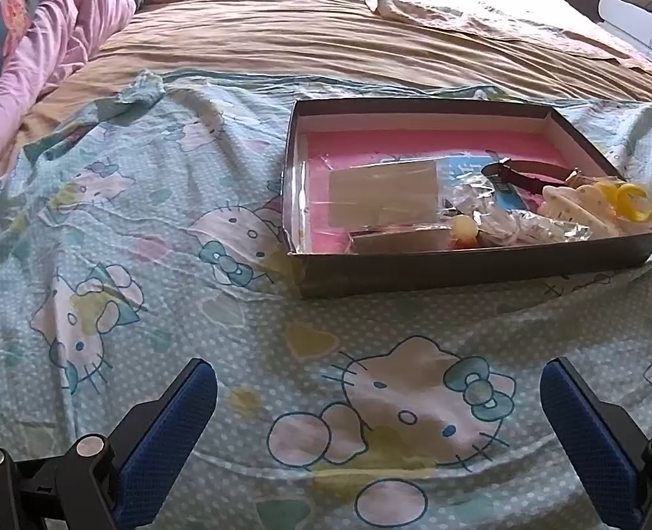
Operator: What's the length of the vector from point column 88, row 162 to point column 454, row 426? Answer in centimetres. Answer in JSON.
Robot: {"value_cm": 45.0}
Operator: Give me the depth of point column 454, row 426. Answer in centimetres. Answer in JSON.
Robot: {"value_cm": 18.9}
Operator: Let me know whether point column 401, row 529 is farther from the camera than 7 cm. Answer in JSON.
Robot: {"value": true}
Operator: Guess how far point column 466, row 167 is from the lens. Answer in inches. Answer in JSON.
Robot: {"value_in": 13.9}
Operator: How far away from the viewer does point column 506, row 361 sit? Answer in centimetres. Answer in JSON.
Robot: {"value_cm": 21.5}
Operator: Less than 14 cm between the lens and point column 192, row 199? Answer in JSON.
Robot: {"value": false}
